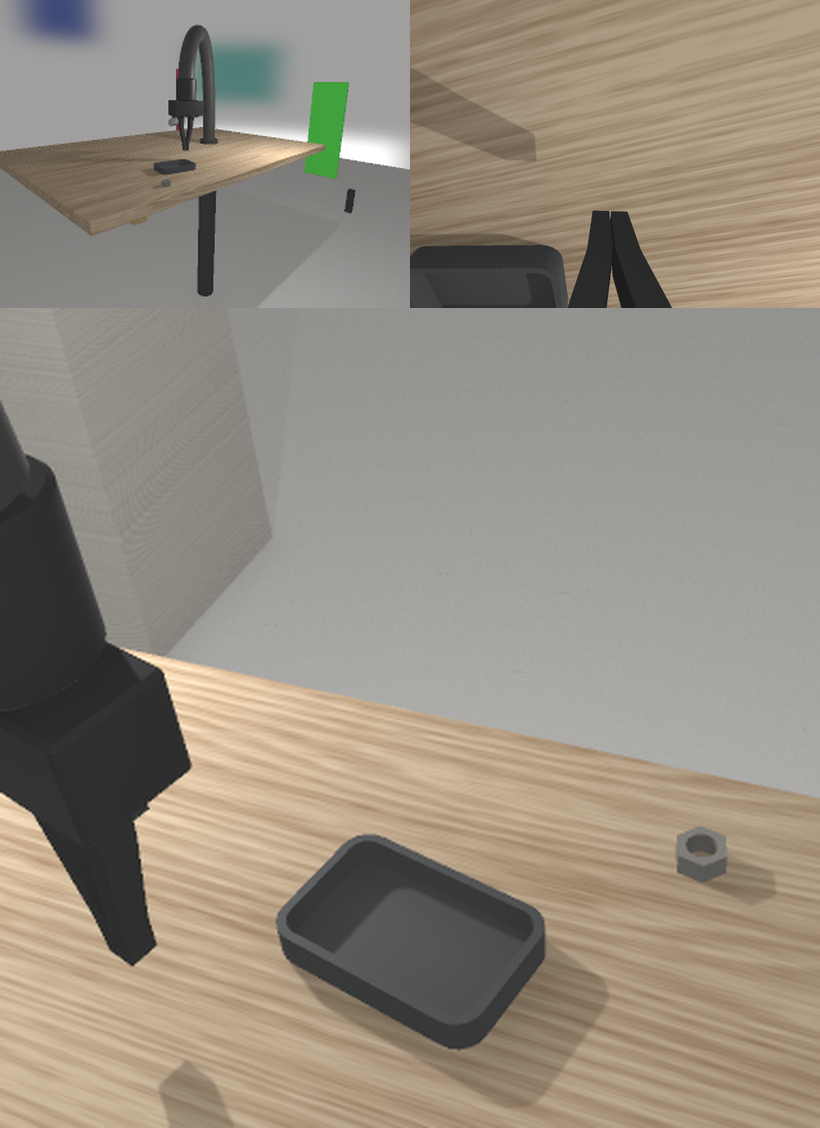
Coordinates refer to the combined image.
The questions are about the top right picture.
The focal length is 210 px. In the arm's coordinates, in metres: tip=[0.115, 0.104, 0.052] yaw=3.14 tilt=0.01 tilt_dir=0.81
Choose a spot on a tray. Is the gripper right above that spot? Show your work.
Tray: at (486, 291)
Going straight down, the gripper lands at: (606, 185)
Error right in the image ≈ -0.102 m
Error up in the image ≈ -0.113 m
Image right, in the arm's axes = (cos(yaw), sin(yaw)) = (cos(3.14), sin(3.14)) = (-1.000, 0.002)
Image up, in the arm's axes = (-sin(yaw), cos(yaw)) = (-0.002, -1.000)
Move = error right × image right + error up × image up = -0.102 × (-1.000, 0.002) + (-0.113) × (-0.002, -1.000) = (0.102, 0.113) m
Goal = tip + move = (0.115, 0.104) + (0.102, 0.113) = (0.217, 0.217) m
Distance to move = √(0.102² + 0.113²) = 0.152 m
Lined up (within 0.02 m)? 0.152 ≥ 0.02, so no
